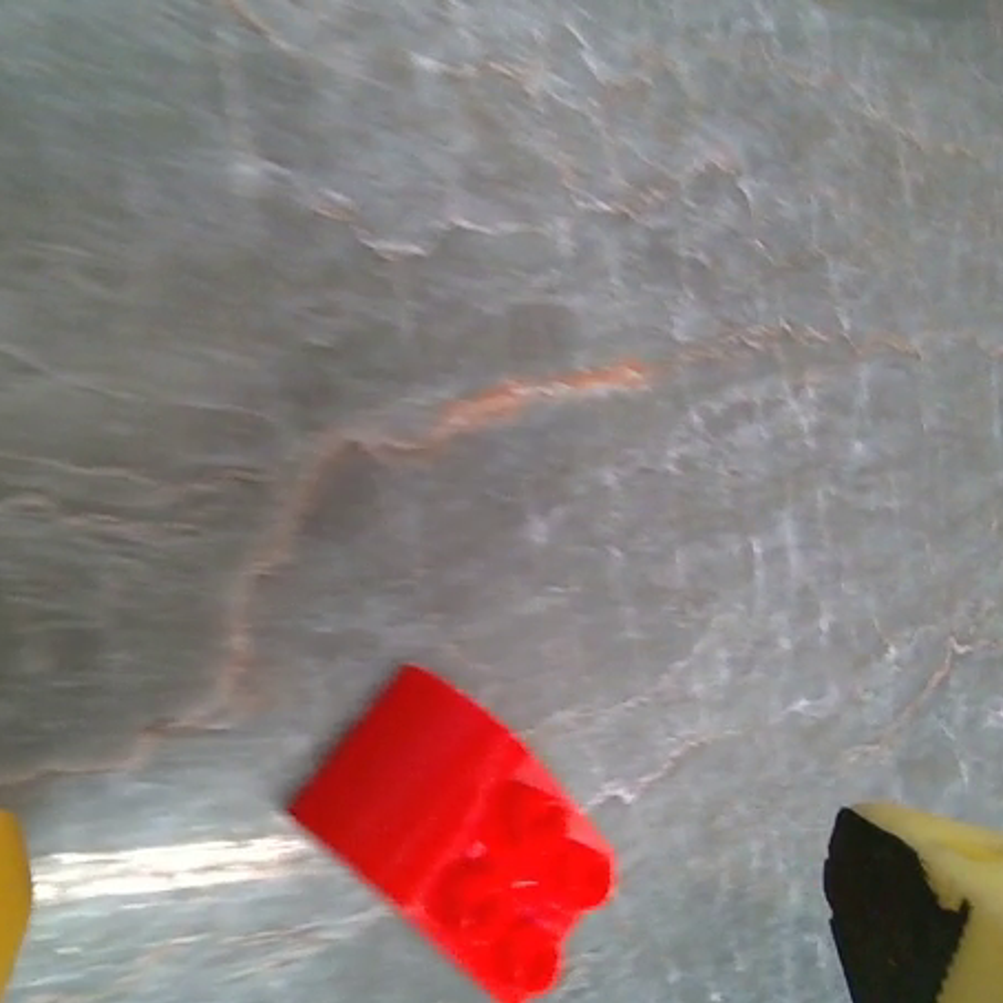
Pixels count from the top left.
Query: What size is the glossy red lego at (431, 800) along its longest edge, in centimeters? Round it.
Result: about 5 cm
